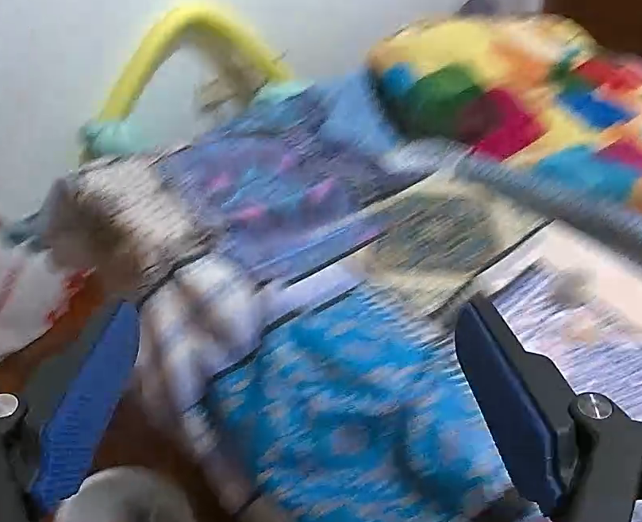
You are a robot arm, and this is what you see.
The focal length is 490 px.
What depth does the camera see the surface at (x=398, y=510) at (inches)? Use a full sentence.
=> Looking through the camera, the surface at (x=398, y=510) is about 14.6 inches away.
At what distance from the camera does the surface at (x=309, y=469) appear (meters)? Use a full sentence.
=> The camera sees the surface at (x=309, y=469) at a depth of 0.398 meters.
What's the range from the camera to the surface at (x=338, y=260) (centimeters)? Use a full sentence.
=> From the lens, the surface at (x=338, y=260) is about 52.0 centimeters away.
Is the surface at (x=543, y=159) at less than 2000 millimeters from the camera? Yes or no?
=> yes
